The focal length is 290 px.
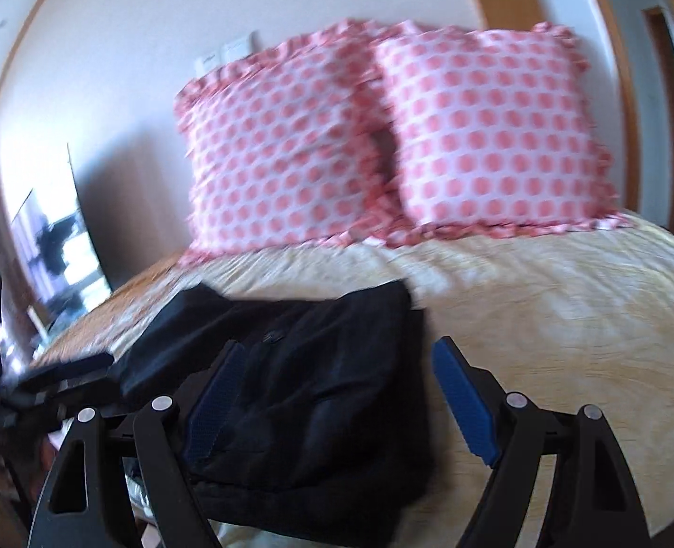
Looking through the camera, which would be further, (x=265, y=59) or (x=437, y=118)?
(x=265, y=59)

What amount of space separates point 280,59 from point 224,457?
69.3 centimetres

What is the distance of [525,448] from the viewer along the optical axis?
0.050 metres

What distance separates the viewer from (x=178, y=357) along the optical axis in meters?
0.243

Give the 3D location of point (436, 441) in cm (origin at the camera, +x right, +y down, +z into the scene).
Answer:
(6.2, 10.6, 15.5)

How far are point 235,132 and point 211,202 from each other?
15.7cm

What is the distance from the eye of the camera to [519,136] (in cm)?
34.7

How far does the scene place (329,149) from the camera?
0.492 metres

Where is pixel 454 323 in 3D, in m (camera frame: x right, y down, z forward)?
(0.112, 0.047, 0.262)

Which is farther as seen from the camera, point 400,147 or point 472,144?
point 400,147

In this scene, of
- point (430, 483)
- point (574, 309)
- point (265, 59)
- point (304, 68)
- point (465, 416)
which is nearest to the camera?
point (465, 416)

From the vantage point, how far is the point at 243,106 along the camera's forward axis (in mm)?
512

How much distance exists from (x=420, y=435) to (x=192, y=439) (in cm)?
14.0

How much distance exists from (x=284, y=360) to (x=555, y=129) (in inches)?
19.47

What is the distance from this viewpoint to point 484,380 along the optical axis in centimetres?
8.1

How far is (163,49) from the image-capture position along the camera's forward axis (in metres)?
0.549

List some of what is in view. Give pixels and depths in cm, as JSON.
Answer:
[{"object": "pale yellow patterned bedspread", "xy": [553, 326], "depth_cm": 21.1}, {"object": "pants", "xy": [320, 383], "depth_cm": 19.1}]

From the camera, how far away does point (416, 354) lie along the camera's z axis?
0.711 feet
